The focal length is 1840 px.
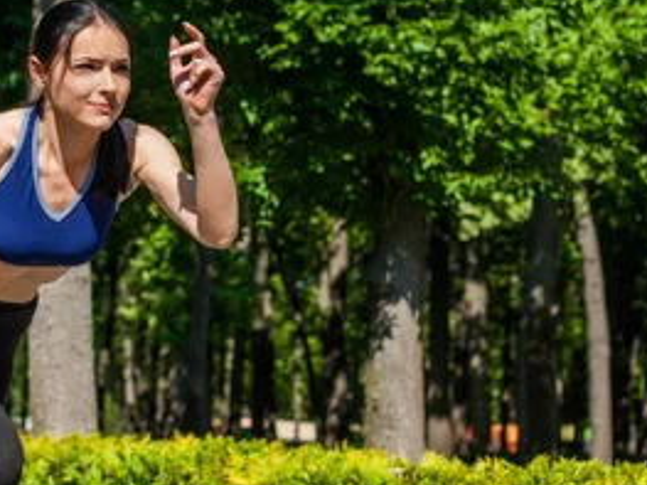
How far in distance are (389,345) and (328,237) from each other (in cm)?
2104

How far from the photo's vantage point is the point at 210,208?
4.68m

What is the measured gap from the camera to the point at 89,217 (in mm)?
4783

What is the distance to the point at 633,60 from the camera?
2137cm

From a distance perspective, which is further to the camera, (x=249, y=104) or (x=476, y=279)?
(x=476, y=279)

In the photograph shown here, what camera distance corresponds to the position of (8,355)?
200 inches

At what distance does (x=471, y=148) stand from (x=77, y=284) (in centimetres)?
361

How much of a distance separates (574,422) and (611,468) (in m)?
39.4

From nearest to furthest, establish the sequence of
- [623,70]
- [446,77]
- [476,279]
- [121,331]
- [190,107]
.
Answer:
[190,107] → [446,77] → [623,70] → [476,279] → [121,331]

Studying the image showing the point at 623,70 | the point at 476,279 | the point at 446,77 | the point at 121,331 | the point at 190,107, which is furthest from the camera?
the point at 121,331

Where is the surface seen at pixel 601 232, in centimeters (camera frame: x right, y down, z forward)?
(515, -18, 3466)

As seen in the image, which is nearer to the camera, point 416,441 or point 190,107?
point 190,107

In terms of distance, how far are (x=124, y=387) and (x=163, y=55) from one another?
31.0 m

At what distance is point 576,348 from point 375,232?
30267mm

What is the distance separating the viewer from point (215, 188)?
15.3ft

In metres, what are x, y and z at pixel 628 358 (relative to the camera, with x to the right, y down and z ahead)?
(6.45, 2.45, 39.63)

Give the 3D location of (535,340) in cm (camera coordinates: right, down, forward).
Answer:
(291, 136, 2571)

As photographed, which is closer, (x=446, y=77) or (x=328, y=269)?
(x=446, y=77)

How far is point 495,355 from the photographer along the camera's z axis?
55.3 metres

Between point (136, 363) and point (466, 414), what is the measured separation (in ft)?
70.2

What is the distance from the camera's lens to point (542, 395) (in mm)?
25912

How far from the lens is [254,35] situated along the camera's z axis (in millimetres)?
15798

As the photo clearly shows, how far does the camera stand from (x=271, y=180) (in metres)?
16.6
